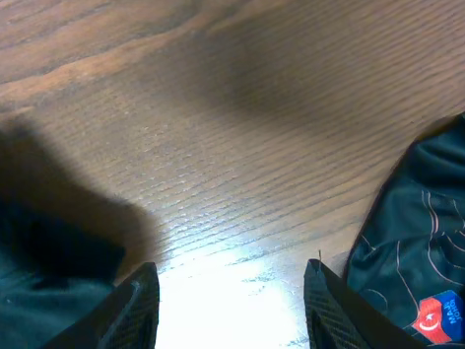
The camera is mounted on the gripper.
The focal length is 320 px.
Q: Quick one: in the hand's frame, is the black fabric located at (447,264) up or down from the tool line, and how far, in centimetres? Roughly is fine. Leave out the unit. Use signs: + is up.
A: -8
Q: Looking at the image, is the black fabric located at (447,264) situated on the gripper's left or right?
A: right
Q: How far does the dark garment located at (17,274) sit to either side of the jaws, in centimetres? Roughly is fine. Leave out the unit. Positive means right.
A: -13
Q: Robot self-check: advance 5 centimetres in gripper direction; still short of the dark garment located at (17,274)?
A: yep
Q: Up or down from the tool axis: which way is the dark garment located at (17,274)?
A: down
